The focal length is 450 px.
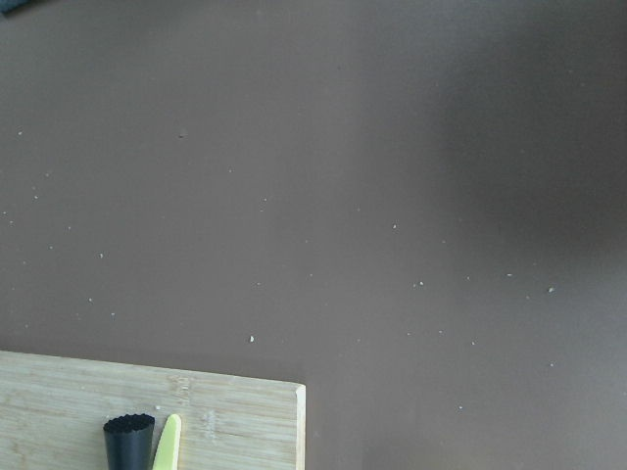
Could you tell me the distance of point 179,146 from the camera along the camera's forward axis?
0.34 m

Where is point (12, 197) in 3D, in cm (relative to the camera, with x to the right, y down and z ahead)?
(-26.0, -3.1, 38.9)

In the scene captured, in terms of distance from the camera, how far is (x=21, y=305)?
0.38 m

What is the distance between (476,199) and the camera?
0.917 ft

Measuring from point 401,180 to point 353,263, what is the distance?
0.06 m

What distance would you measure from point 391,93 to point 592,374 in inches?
8.16

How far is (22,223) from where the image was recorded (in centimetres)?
38.4

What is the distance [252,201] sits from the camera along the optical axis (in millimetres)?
323

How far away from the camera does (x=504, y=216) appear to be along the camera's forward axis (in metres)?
0.27

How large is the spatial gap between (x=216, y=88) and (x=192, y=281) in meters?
0.14

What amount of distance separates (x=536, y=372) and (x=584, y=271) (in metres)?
0.07

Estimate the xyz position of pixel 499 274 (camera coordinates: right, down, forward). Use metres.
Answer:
(0.112, 0.025, 0.274)

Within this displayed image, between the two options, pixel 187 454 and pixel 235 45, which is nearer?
pixel 187 454

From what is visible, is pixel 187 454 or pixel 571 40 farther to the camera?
pixel 187 454

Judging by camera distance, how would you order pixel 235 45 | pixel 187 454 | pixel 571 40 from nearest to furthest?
pixel 571 40 → pixel 187 454 → pixel 235 45

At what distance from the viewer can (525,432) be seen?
266 millimetres

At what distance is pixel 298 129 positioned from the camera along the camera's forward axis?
31.5cm

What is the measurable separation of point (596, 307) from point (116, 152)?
0.35m

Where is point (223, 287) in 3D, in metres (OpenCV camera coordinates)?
(-0.066, 0.039, 0.327)

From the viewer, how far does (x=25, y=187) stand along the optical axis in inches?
15.14

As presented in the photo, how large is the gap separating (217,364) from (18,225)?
0.22m

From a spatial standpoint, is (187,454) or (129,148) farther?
(129,148)

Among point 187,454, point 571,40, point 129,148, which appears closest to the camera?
point 571,40
